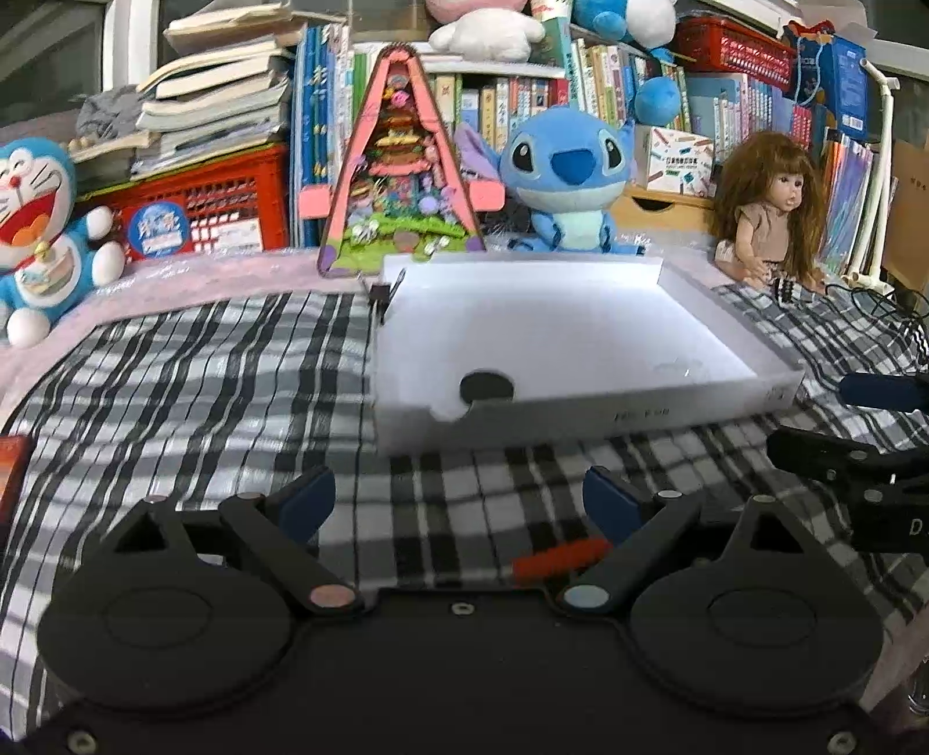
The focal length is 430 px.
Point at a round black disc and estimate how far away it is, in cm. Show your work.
Location: (486, 388)
Edges: (459, 390), (513, 382)
Apparent size = √((513 - 459)² + (390 - 382)²) = 55 px
Physical size ≈ 3.5 cm
Distance from the camera = focal length · physical size / apparent size = 430 · 3.5 / 55 = 27.4 cm
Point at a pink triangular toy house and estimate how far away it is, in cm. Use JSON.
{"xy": [401, 175], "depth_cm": 41.9}
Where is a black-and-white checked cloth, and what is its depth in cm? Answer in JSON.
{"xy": [192, 372], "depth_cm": 27.7}
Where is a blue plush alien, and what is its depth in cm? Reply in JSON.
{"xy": [566, 175], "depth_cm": 41.0}
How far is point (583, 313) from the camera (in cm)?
36.5
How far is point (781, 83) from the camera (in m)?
0.479
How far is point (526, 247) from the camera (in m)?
0.469
